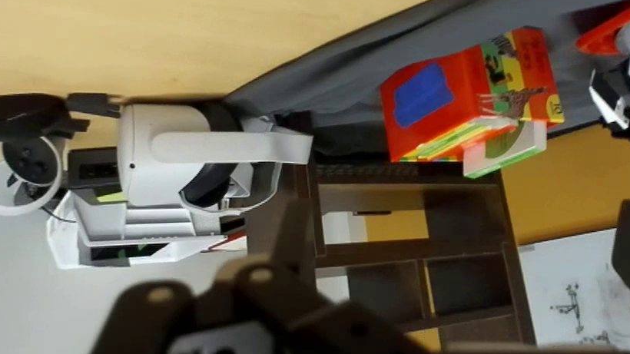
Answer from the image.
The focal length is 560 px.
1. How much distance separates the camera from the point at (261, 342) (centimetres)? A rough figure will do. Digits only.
12
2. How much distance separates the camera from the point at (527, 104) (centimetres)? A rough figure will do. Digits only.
49
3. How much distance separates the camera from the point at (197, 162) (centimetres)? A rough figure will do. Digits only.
57
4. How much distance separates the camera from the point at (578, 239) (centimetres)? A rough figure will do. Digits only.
154
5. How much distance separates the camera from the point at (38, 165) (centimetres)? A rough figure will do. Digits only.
65
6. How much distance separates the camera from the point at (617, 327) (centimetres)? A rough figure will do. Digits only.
145
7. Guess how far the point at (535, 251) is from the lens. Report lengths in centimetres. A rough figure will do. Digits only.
162
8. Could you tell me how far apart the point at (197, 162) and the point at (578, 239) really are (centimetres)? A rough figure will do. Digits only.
131
